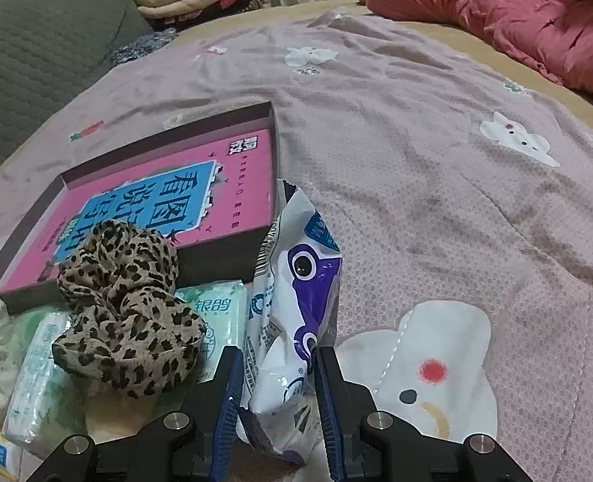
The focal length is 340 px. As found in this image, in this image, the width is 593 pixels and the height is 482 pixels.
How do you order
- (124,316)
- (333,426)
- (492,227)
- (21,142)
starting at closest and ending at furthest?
1. (333,426)
2. (124,316)
3. (492,227)
4. (21,142)

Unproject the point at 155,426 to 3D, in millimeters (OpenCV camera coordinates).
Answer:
(-34, 44, 67)

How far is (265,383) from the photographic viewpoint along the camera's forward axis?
0.320 ft

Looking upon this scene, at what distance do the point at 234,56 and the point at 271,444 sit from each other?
2.263 feet

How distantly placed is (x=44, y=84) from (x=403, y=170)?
1.120 meters

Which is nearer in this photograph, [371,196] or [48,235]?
[371,196]

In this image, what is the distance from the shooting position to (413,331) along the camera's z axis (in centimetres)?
15.8

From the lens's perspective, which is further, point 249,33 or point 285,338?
point 249,33

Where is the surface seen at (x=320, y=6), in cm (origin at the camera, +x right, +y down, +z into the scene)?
(11.3, -100.9, 118.3)

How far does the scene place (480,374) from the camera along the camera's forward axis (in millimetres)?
130

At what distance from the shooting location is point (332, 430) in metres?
0.073

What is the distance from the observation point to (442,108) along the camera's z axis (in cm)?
33.0

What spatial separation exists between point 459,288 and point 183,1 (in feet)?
6.386

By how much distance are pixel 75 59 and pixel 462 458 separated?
140.2 centimetres

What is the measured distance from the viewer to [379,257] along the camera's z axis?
0.658 ft

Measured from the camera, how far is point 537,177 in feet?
0.733

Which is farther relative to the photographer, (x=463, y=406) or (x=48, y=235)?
(x=48, y=235)

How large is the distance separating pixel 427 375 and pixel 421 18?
0.987 meters

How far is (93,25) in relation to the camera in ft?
3.301

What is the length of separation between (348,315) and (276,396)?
82 mm

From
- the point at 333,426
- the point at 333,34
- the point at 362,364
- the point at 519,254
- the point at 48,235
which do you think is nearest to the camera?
the point at 333,426

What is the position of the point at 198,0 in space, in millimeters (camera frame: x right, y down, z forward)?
(-500, -1309, 1412)

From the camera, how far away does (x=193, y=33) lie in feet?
4.110
